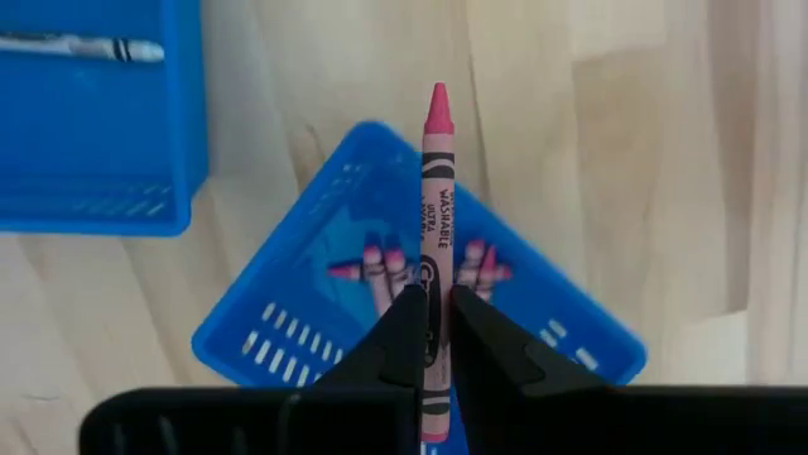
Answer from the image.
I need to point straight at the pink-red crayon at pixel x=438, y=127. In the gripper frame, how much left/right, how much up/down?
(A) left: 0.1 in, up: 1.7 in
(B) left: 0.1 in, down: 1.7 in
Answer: A
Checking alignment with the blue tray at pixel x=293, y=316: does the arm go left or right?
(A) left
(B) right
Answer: A
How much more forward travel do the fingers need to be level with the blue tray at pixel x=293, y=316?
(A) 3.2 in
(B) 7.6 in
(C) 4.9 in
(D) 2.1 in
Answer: A
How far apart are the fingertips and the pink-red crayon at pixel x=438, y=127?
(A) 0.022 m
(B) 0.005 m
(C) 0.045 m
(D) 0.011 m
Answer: C
